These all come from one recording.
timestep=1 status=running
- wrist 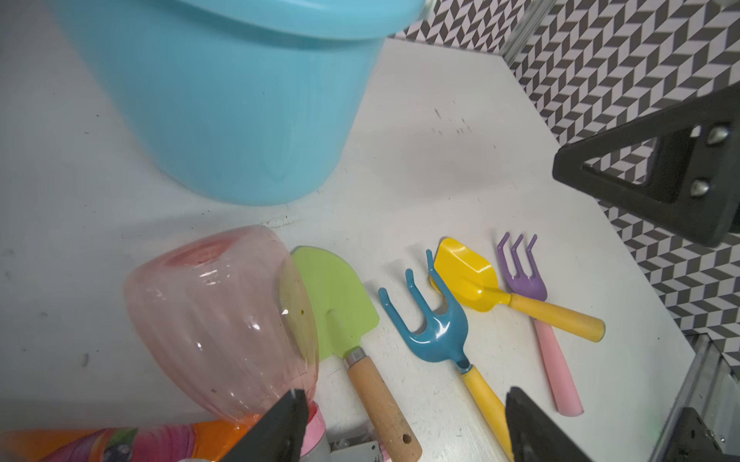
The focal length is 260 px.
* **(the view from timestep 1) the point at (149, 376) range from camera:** 174 mm
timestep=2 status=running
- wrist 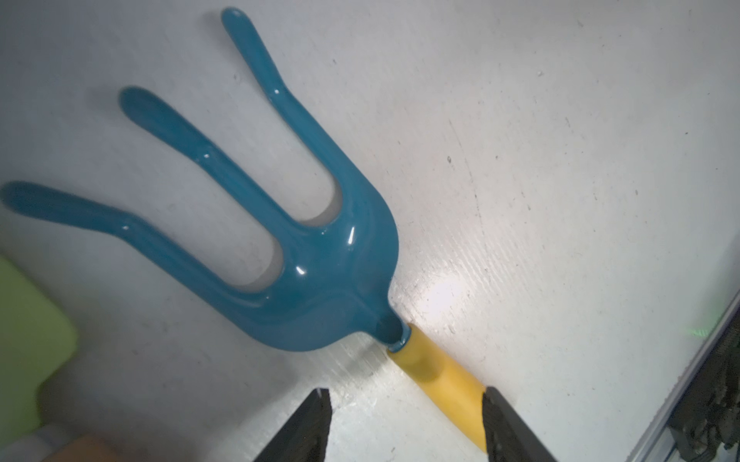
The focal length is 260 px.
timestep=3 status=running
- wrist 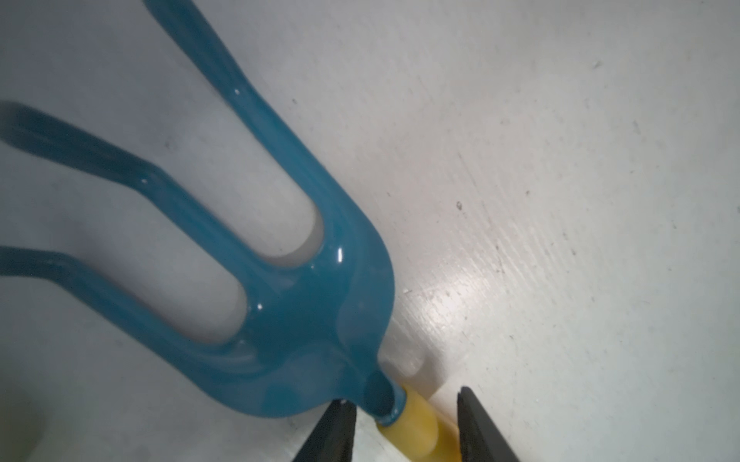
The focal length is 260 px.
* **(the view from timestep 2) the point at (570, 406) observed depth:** 175 mm
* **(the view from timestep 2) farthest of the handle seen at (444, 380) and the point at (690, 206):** the point at (690, 206)
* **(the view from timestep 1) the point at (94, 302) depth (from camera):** 178 mm
